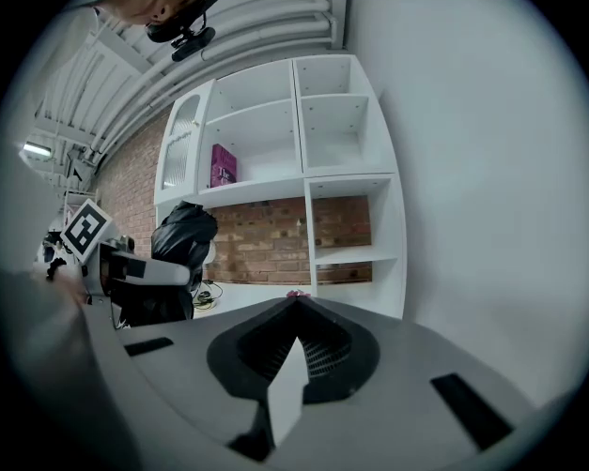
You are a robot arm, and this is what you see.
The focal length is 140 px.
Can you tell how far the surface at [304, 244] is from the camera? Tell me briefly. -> Its depth is about 74.7 cm.
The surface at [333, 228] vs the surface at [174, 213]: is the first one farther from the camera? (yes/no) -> yes
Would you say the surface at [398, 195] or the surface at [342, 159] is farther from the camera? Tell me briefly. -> The surface at [342, 159] is more distant.
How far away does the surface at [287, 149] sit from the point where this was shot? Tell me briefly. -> Approximately 65.8 cm.
